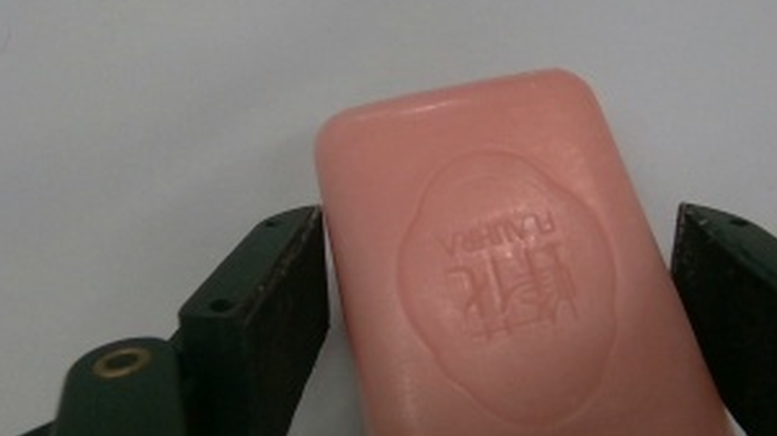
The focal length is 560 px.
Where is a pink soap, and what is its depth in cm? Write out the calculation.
Pixel: (545, 416)
Edge pixels: (352, 343), (670, 283)
Size in the image = √((670 − 352)² + (343 − 283)²) = 324 px
Real size ≈ 5.0 cm
Depth = focal length × real size ÷ size in the image = 560 × 5.0 ÷ 324 = 8.6 cm
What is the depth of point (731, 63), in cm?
13.4
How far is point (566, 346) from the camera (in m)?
0.08
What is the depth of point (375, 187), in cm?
9.2
